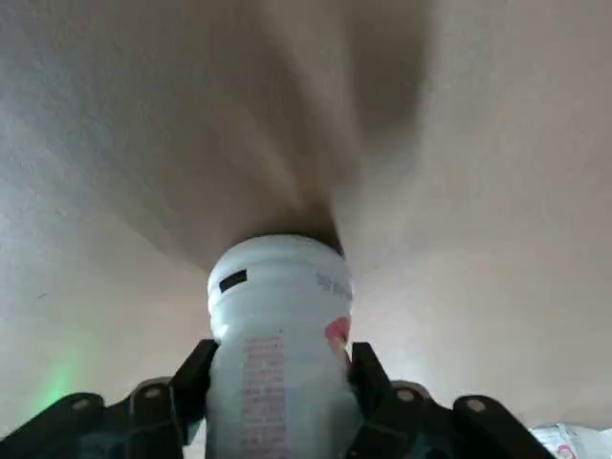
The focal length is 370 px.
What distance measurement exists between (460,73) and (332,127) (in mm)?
36

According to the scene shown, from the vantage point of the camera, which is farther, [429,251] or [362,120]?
[429,251]

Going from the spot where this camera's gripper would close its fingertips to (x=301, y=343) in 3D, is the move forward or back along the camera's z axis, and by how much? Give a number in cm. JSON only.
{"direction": "back", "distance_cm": 3.6}

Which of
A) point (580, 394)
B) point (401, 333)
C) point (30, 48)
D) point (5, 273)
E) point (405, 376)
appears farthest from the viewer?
point (580, 394)

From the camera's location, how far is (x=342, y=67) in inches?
3.67

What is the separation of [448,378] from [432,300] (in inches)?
7.29

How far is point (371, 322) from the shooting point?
8.93 inches

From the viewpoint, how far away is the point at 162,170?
0.12 meters

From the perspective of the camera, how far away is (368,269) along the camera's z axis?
0.570ft

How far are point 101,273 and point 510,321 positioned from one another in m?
0.24

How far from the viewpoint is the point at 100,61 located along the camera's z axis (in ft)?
0.29

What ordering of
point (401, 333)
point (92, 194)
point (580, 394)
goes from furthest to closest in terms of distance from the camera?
point (580, 394), point (401, 333), point (92, 194)

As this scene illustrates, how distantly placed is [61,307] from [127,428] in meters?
0.14

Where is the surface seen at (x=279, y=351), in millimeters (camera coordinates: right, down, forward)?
(-9, 37, 117)

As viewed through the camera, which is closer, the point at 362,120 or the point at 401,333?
the point at 362,120

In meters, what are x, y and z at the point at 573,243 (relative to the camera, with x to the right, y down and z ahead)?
(0.120, 0.004, 0.166)

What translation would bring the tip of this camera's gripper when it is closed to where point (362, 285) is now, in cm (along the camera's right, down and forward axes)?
(3.6, -2.5, 3.1)

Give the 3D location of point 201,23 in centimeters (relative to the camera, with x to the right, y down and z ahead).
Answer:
(-2.4, -4.8, 8.3)

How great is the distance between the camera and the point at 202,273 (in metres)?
0.17

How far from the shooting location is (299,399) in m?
0.11

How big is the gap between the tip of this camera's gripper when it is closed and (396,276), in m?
0.07

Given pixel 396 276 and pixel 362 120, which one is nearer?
pixel 362 120

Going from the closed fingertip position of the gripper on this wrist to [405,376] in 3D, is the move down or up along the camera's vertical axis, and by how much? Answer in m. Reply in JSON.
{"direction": "down", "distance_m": 0.077}

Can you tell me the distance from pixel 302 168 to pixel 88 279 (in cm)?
11.7

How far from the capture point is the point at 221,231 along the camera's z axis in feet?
0.48

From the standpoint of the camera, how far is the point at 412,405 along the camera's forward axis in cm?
9.9

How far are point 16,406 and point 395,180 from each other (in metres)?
0.41
